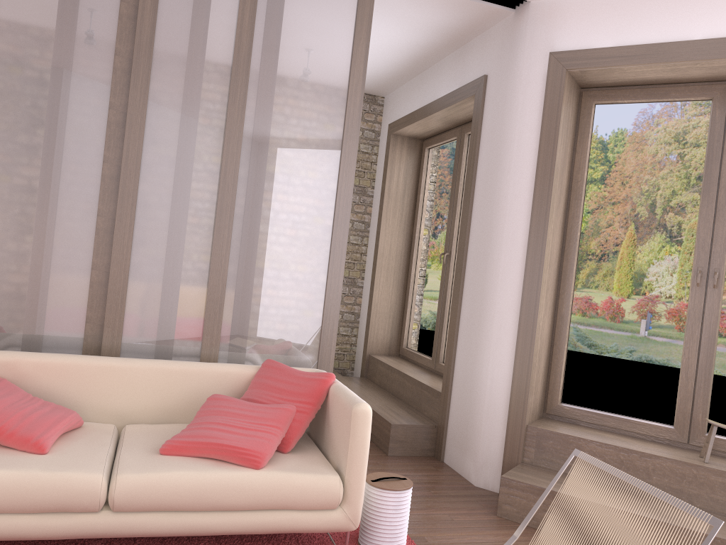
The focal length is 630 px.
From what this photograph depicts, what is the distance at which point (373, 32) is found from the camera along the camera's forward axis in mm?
5021

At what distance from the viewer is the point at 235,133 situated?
3627 millimetres

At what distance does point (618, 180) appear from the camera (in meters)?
4.17

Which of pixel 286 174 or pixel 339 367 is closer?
pixel 286 174

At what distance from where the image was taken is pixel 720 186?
151 inches

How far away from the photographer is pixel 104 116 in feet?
11.5

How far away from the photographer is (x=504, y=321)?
4150 mm

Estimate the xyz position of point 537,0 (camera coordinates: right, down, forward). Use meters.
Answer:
(1.15, -1.79, 4.14)

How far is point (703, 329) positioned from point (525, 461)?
136cm

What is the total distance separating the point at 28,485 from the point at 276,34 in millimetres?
2668

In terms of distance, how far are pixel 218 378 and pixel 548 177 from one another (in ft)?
7.80

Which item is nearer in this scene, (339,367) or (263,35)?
(263,35)

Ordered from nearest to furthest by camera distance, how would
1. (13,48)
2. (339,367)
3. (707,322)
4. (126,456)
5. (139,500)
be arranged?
1. (139,500)
2. (126,456)
3. (13,48)
4. (707,322)
5. (339,367)

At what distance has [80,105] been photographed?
3.47m

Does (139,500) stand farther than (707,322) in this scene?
No

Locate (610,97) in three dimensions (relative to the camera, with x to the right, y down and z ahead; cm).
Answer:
(165, -117, 420)

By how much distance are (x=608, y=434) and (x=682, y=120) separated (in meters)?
2.05

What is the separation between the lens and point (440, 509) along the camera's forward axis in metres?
3.72

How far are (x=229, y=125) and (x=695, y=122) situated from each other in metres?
2.88

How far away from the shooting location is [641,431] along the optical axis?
4003 mm

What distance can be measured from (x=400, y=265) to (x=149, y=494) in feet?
14.1

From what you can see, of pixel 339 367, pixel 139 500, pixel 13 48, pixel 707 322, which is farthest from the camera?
pixel 339 367

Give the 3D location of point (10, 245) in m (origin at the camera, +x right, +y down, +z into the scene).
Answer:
(-1.90, -0.15, 3.39)
